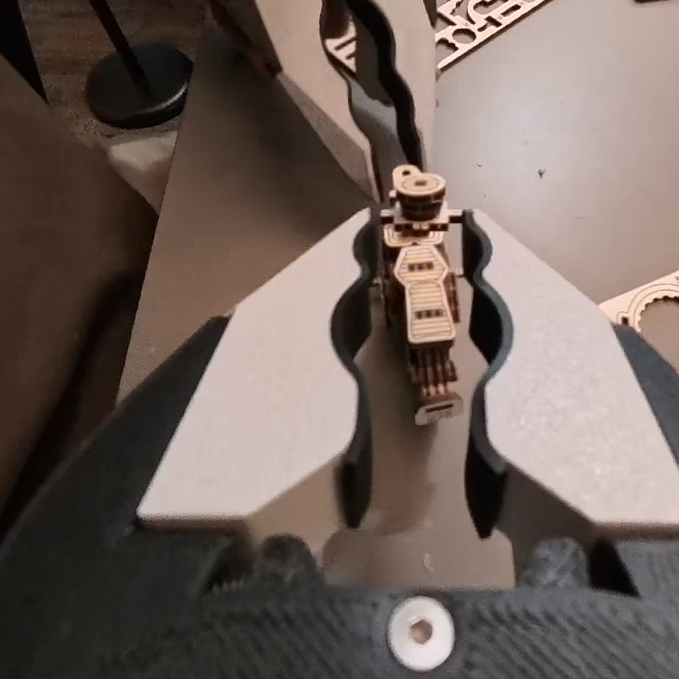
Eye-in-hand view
Range to the point at x=222, y=397?

3.3 inches.

What distance is the point at x=87, y=322 from the camera at?

9.5 inches.

Estimate how far from the lens the point at x=258, y=497 is.

2.8 inches.

Quick sanity check: the point at x=163, y=275 more than 6 inches out from the camera?

Yep.

Who's closer to the camera, the point at x=277, y=168 or the point at x=192, y=533?

The point at x=192, y=533.

Range to the point at x=470, y=53?

11.0 inches.

